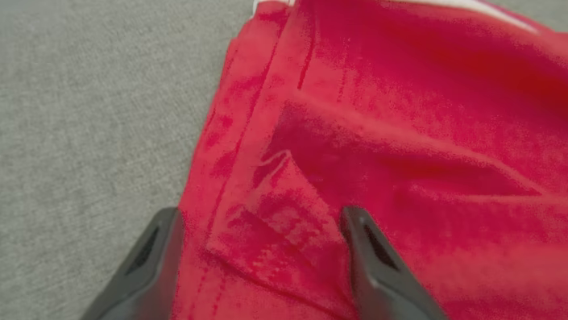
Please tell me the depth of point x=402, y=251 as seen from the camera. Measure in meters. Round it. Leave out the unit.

0.10

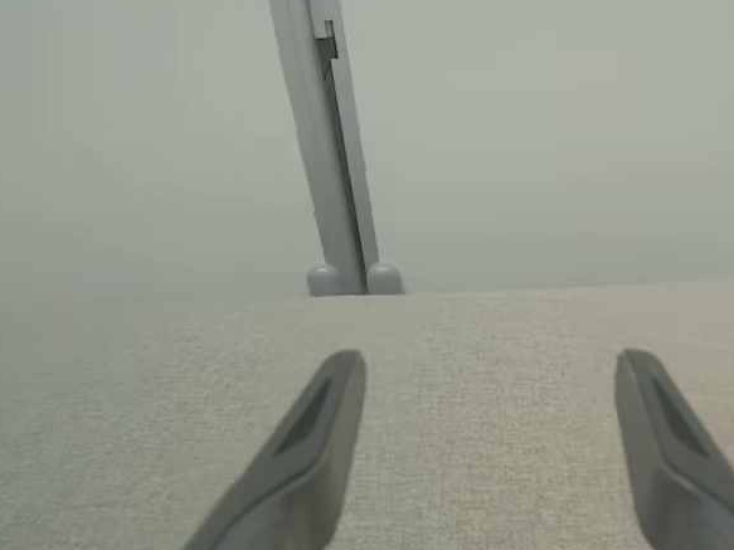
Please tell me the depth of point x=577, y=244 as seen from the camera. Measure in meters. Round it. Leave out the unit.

0.69

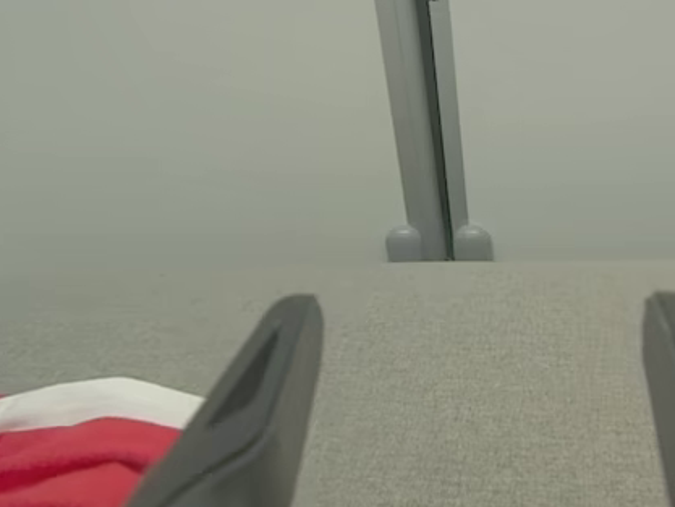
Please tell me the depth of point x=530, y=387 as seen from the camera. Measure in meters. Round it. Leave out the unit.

0.35

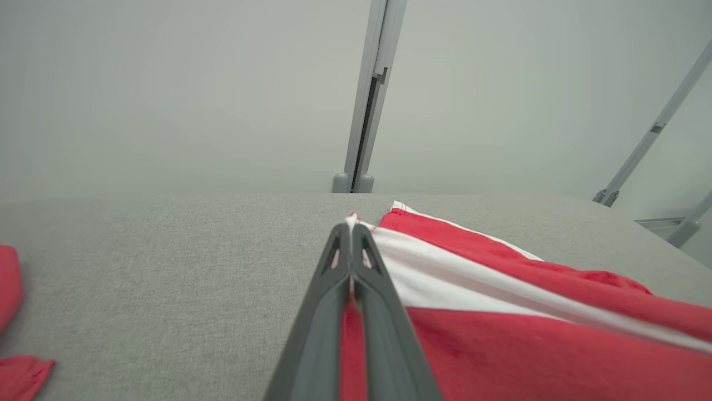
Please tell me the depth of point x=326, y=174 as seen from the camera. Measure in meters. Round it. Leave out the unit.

0.73

